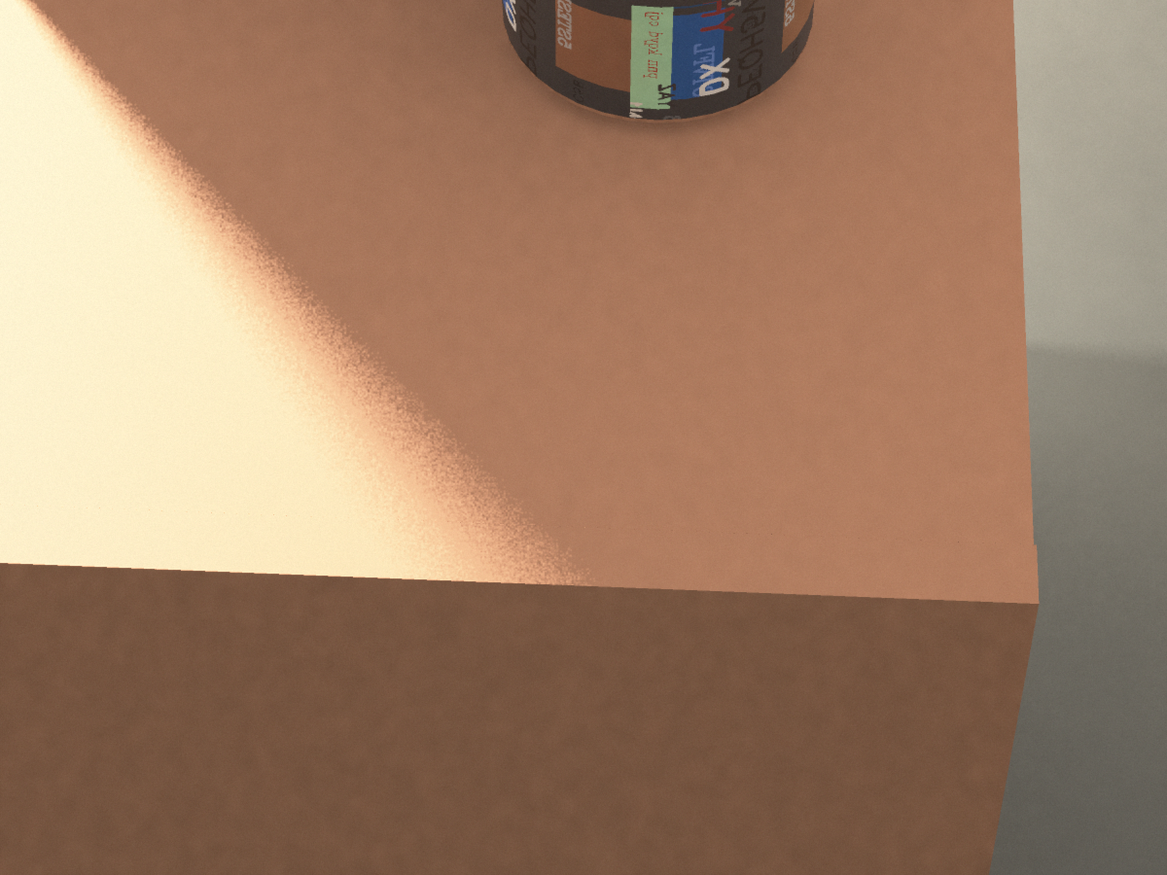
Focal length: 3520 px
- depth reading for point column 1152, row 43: 1.401 meters
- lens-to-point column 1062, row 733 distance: 1.204 meters
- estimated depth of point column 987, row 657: 0.674 meters
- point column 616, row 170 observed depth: 0.725 meters
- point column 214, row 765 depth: 0.718 meters
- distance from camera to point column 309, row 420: 0.685 meters
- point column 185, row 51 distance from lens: 0.745 meters
